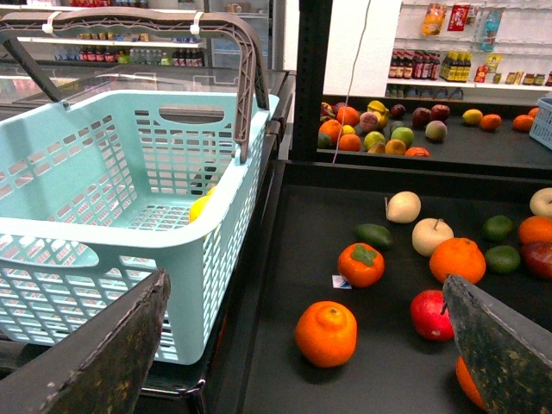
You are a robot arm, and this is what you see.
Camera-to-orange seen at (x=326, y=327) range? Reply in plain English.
It's about 484 mm away.

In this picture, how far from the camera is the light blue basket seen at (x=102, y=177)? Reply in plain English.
Somewhere near 504 mm.

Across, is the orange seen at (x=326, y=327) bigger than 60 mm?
yes

